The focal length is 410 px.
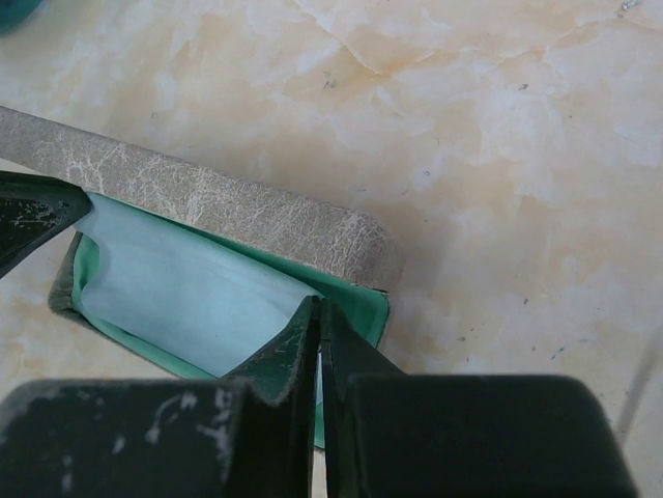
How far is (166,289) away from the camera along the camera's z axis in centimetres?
19.5

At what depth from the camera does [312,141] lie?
19.4 centimetres

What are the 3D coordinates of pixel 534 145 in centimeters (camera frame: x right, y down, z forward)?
(8.4, -4.4, 16.6)

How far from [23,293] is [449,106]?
9.73 inches

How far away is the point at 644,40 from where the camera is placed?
16.2 centimetres

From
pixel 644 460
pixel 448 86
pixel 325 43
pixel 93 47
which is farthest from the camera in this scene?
pixel 93 47

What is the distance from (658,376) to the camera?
5.61 inches

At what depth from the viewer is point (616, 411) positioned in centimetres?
14.4

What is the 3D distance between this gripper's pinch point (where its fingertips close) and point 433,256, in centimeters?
5.4

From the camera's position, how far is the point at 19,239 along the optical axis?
0.536 feet

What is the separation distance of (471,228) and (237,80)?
0.461 feet

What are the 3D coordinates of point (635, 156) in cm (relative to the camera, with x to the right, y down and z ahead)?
(11.8, -3.7, 15.6)

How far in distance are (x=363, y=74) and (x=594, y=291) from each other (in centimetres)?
13.6

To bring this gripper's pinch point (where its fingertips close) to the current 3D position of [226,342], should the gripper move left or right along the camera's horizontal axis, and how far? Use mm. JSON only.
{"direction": "left", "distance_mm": 44}

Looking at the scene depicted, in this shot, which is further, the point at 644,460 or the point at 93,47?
the point at 93,47

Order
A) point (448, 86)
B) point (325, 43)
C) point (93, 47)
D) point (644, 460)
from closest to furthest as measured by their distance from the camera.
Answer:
1. point (644, 460)
2. point (448, 86)
3. point (325, 43)
4. point (93, 47)

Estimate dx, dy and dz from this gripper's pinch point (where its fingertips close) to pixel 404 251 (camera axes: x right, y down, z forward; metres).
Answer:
(0.035, -0.020, 0.024)

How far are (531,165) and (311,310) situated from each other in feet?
0.362

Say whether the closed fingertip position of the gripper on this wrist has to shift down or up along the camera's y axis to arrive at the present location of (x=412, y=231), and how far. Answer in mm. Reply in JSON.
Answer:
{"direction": "up", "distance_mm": 29}

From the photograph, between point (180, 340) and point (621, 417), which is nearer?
point (621, 417)

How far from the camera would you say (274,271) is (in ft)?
0.583

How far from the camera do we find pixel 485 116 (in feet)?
0.570

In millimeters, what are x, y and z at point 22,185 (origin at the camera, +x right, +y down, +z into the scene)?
(-122, -26, 158)

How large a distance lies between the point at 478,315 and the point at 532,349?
2.3 centimetres

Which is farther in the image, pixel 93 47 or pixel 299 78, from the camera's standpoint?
pixel 93 47

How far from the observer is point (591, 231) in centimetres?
15.6
